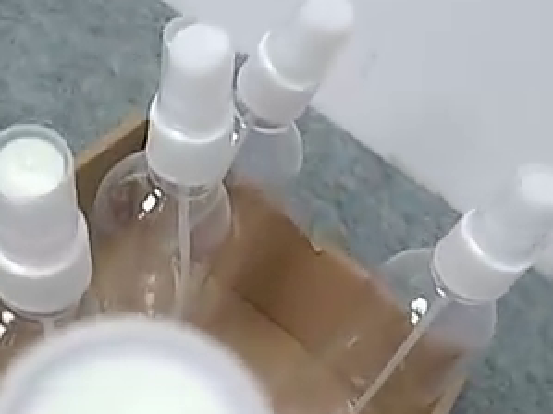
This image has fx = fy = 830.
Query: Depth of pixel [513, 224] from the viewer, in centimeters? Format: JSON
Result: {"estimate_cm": 30.2}
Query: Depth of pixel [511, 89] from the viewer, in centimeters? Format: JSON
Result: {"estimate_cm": 50.8}
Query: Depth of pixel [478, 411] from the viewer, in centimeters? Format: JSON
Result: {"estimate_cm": 41.2}
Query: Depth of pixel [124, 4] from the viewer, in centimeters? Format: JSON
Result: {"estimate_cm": 54.4}
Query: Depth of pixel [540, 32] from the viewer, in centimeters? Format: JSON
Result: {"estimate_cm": 48.6}
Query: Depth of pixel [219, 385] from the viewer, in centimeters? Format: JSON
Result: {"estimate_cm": 11.3}
